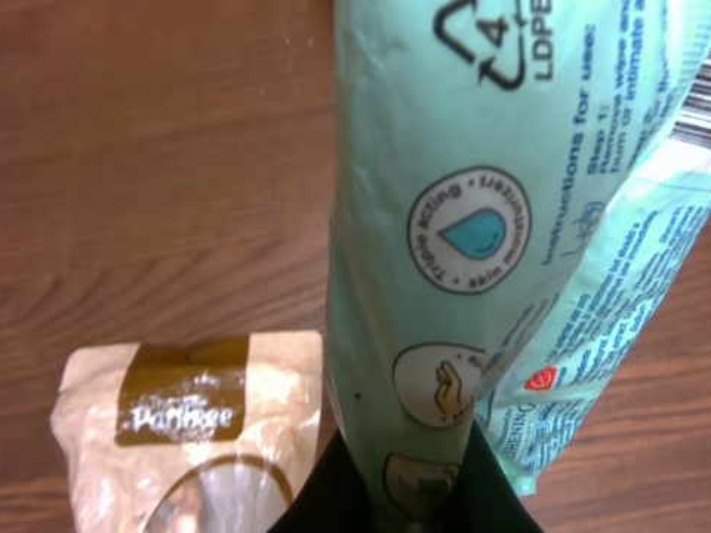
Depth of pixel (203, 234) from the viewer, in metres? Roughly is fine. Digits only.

0.33

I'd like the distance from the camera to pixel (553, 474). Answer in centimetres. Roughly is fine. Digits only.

27

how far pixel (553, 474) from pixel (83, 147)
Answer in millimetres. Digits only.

373

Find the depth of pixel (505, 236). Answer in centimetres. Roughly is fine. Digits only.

5

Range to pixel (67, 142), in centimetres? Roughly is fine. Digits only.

35

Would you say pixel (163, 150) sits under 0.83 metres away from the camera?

Yes

